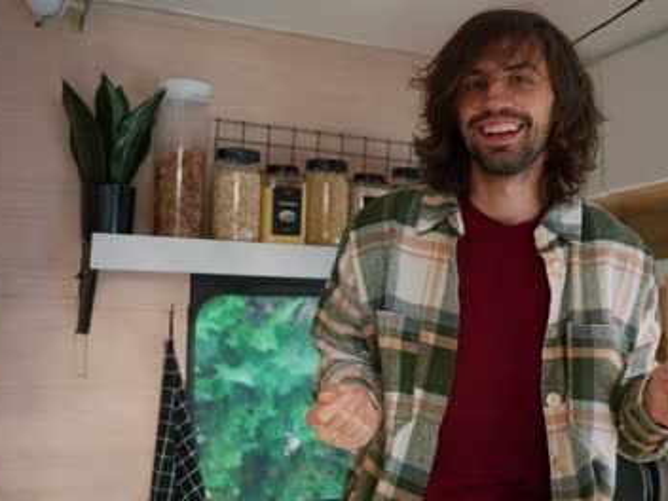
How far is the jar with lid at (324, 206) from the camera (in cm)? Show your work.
Edge pixels: (326, 157), (326, 245)
Physical span ~ 19.2 cm
Span in the image = 245 - 157 = 88 px
Focal length ~ 700 px
Distance from the camera = focal length * physical span / span in the image = 700 * 19.2 / 88 = 152.7 cm
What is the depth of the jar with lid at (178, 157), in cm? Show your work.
Edge pixels: (182, 78), (179, 237)
Physical span ~ 32.5 cm
Span in the image = sqrt((182 - 179)**2 + (237 - 78)**2) = 159 px
Distance from the camera = focal length * physical span / span in the image = 700 * 32.5 / 159 = 143.1 cm
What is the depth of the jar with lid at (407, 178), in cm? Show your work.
Edge pixels: (390, 178), (420, 178)
Physical span ~ 7.2 cm
Span in the image = 420 - 390 = 30 px
Distance from the camera = focal length * physical span / span in the image = 700 * 7.2 / 30 = 168.0 cm
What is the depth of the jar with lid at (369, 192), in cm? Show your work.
Edge pixels: (355, 173), (355, 214)
Physical span ~ 9.4 cm
Span in the image = 214 - 173 = 41 px
Distance from the camera = focal length * physical span / span in the image = 700 * 9.4 / 41 = 160.5 cm
